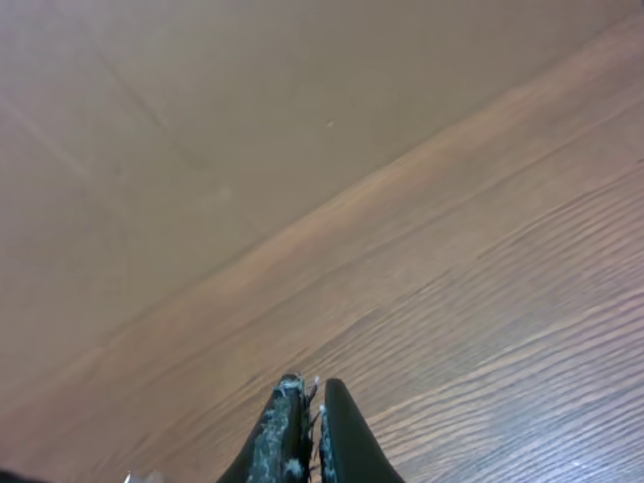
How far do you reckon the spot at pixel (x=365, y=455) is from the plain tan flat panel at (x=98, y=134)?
It comes to 65.3 cm.
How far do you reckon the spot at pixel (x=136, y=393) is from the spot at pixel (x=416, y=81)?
It comes to 62.2 cm.
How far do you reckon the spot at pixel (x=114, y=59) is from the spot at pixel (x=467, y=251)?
It comes to 49.8 cm.
